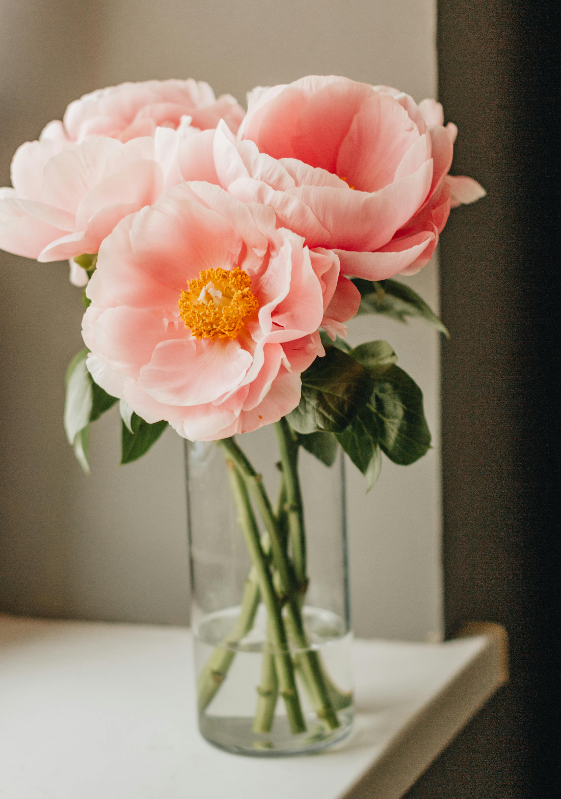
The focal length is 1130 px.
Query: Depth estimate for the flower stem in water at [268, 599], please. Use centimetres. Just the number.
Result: 61.8
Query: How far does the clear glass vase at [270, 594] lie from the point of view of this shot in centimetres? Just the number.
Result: 61.8
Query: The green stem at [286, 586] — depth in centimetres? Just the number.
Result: 62.1
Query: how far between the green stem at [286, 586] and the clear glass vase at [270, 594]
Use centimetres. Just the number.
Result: 1.1
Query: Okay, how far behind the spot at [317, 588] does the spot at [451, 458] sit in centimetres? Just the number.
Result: 14.2
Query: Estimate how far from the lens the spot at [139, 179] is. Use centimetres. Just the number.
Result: 53.3
